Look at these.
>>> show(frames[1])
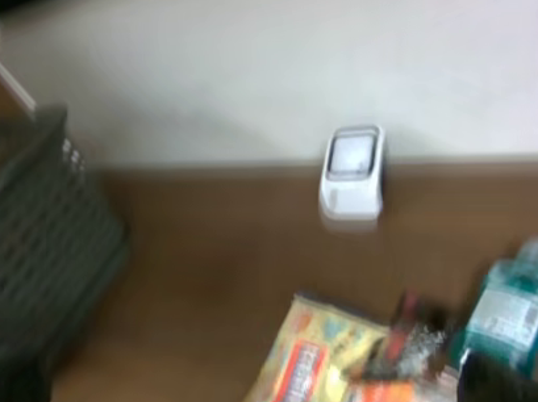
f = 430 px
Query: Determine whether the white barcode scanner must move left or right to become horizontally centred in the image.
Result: Left
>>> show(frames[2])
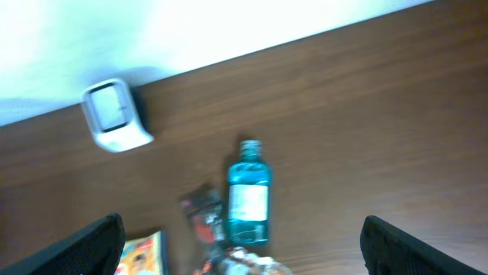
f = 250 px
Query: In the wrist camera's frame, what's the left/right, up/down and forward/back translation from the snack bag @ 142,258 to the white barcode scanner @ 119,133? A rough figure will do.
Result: 6 cm to the left, 22 cm up and 3 cm forward
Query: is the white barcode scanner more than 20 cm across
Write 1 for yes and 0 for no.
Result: 0
